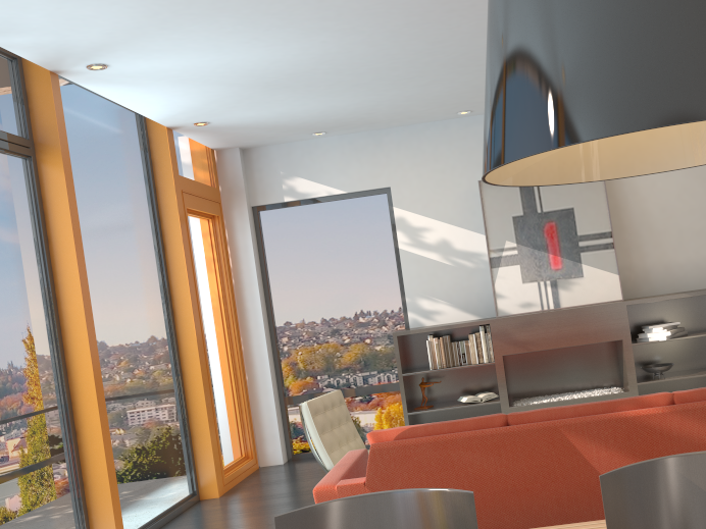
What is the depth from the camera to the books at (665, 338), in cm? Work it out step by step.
Edges: (637, 338), (687, 334)
True size across the line of sight ≈ 46.5 cm
Size in the image = √((687 - 637)² + (338 - 334)²) = 50 px
Focal length ≈ 900 px
Depth = focal length × true size / size in the image = 900 × 46.5 / 50 = 837.0 cm
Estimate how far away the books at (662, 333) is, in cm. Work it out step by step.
Edges: (638, 335), (685, 333)
True size across the line of sight ≈ 43.7 cm
Size in the image = √((685 - 638)² + (335 - 333)²) = 47 px
Depth = focal length × true size / size in the image = 900 × 43.7 / 47 = 836.8 cm
